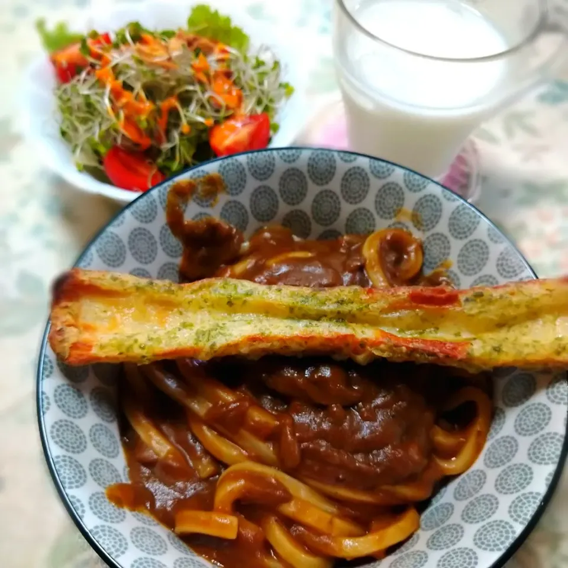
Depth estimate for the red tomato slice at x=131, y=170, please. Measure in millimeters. 441 millimeters.
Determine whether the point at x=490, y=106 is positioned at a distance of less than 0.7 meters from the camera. Yes.
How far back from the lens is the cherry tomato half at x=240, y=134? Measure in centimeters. 44.0 centimeters.
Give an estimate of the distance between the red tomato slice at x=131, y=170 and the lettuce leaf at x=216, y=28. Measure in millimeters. 95 millimeters.
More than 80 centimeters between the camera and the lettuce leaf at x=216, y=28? No.
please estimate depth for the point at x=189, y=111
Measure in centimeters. 45.9 centimeters.
